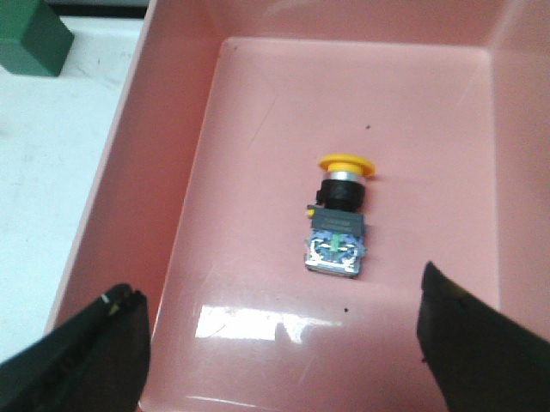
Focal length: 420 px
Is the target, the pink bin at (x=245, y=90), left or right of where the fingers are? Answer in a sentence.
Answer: To line up with the pink bin, the gripper must shift left.
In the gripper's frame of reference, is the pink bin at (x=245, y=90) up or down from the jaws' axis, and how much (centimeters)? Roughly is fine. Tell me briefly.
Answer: Move 3 centimetres up.
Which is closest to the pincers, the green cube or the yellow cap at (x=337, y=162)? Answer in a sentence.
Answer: In the comparison of the green cube and the yellow cap at (x=337, y=162), the gripper's nearest is the yellow cap.
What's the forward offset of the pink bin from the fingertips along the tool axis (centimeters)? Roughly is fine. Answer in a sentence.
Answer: Moving straight along its axis, the tool tip reaches the level of the pink bin after 27 centimetres.
